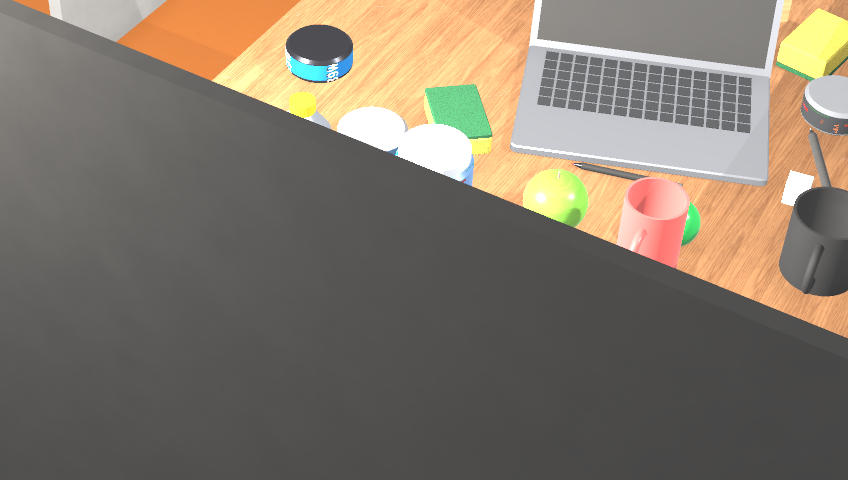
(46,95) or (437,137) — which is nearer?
(46,95)

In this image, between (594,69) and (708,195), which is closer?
(708,195)

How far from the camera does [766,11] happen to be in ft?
6.861

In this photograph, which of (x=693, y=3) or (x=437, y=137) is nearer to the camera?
(x=437, y=137)

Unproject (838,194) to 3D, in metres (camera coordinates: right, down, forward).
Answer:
(0.463, -0.051, 1.853)

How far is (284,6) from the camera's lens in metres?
3.715

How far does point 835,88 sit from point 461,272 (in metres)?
0.893

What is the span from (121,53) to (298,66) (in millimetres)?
667

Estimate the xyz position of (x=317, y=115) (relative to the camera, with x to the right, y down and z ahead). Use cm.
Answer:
(-11.9, -13.9, 185.4)

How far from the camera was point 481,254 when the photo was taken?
1323 mm

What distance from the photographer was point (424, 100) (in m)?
2.071

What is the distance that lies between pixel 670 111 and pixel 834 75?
21.9cm

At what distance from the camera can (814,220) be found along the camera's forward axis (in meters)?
1.883

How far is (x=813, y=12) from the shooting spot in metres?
2.247

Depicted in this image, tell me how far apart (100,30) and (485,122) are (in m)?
1.727

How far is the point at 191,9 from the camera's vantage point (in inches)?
145.34

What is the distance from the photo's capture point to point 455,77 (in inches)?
82.98
